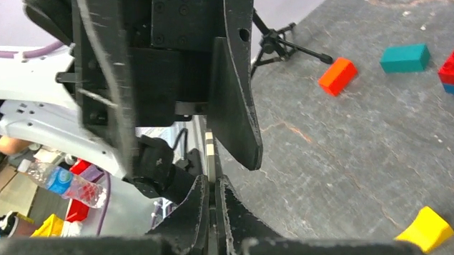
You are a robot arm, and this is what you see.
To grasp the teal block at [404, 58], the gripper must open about 3 cm.
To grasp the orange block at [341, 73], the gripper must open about 4 cm.
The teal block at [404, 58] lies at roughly 39 cm from the camera.
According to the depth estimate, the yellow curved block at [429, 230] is 29 cm from the camera.
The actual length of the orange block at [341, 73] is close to 5 cm.
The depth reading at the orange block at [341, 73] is 46 cm.
